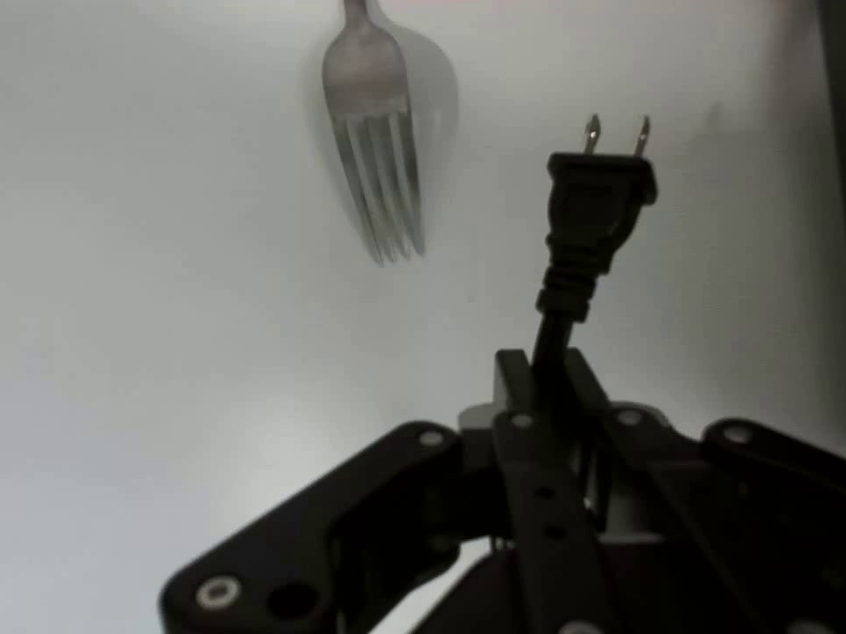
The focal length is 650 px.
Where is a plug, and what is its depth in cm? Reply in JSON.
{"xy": [596, 205], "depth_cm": 14.9}
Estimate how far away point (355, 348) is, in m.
0.230
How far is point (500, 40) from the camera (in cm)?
21.3
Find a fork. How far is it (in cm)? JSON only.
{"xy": [367, 78], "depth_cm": 20.2}
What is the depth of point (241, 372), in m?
0.228
